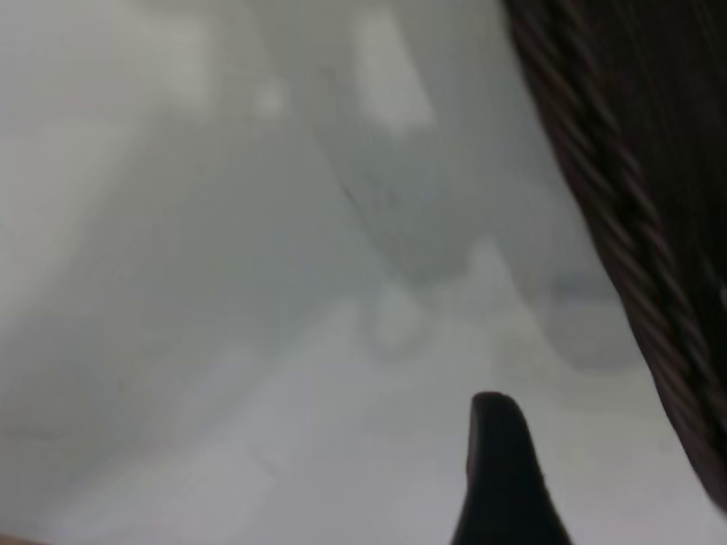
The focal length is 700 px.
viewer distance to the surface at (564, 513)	316 millimeters
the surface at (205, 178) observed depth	246 millimeters
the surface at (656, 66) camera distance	258 millimeters
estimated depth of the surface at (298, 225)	256 millimeters
